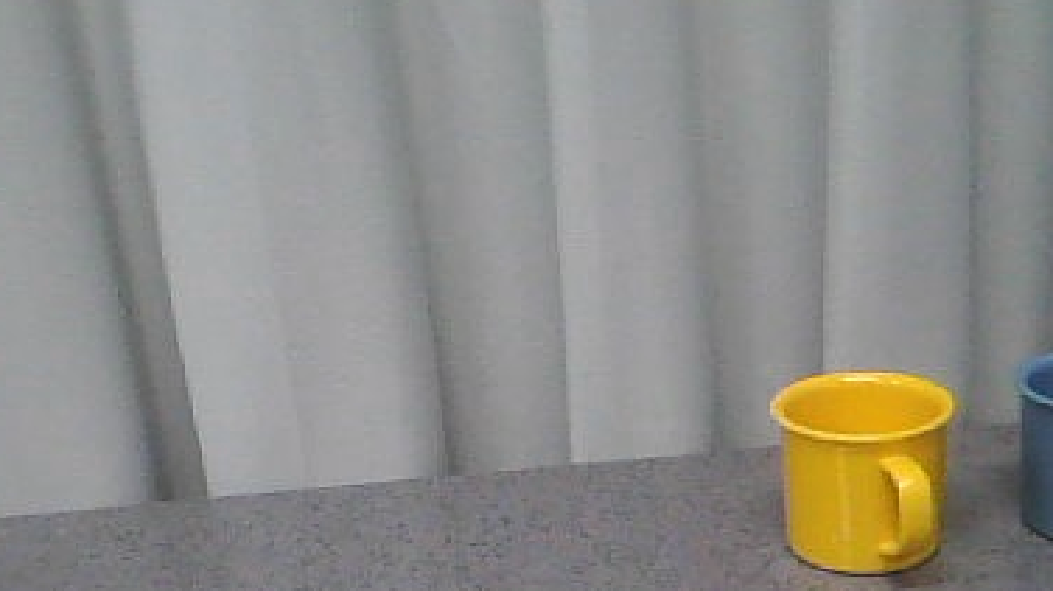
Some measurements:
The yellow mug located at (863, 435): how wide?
67 millimetres
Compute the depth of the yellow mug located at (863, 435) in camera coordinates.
622 millimetres
